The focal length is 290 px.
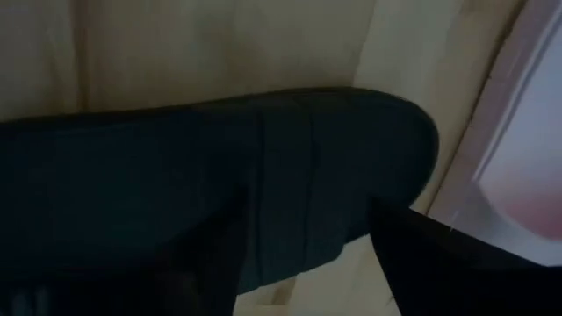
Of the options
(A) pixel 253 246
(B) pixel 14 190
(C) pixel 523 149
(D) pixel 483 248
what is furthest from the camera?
(C) pixel 523 149

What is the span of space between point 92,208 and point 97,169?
0.056ft

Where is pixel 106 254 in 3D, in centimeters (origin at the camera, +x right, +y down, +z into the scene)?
(-7.6, 4.1, 12.2)

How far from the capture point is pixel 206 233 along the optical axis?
7.2cm

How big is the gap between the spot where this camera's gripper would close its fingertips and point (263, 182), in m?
0.028

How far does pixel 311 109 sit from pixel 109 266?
11.3 centimetres

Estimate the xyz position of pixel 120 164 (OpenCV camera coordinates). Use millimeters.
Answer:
(-64, 2, 111)

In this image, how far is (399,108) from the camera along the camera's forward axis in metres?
0.137

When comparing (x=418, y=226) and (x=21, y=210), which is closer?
(x=418, y=226)

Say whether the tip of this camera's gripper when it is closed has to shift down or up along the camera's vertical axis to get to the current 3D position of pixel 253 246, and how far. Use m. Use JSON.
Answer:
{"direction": "down", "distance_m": 0.023}

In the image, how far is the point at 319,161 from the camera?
13.3cm

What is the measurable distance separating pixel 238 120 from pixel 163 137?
1.19 inches

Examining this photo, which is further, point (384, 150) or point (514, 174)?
point (514, 174)

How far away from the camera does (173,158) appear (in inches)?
4.55

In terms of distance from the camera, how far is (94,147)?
0.107 m

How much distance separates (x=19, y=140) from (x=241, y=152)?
7.9 centimetres

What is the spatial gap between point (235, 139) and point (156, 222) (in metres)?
0.050

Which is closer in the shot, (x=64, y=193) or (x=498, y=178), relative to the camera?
(x=64, y=193)

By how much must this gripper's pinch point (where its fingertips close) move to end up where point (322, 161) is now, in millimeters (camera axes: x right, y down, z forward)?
(9, -19, 24)

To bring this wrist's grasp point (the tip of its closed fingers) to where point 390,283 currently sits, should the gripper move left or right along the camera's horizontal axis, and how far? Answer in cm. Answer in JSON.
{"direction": "right", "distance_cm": 2.3}

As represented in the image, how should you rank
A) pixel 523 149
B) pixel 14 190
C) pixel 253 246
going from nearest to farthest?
pixel 14 190 < pixel 253 246 < pixel 523 149

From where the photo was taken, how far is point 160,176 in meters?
0.116

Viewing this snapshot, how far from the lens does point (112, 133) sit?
0.351 ft

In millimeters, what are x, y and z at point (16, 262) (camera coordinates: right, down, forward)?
(-106, 40, 112)

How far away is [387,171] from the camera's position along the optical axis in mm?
148

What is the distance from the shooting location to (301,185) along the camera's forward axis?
13.5 cm

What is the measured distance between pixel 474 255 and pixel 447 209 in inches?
5.28
